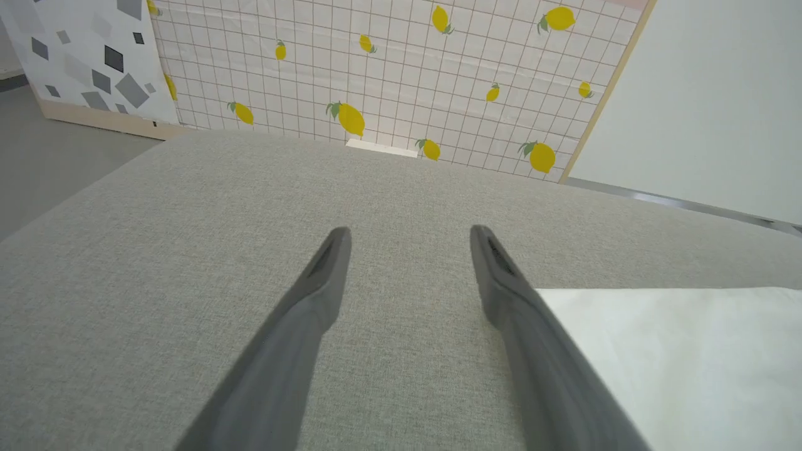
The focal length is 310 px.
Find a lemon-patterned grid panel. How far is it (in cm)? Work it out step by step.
Location: (388, 75)
Endpoints: (177, 91), (609, 91)
Size in the image = 609 − 177 = 432 px
True size ≈ 127.1 cm
Distance = focal length × true size / size in the image = 310 × 127.1 / 432 = 91.2 cm
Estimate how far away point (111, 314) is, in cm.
20.5
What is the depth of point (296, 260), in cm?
26.1
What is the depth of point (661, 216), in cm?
41.7
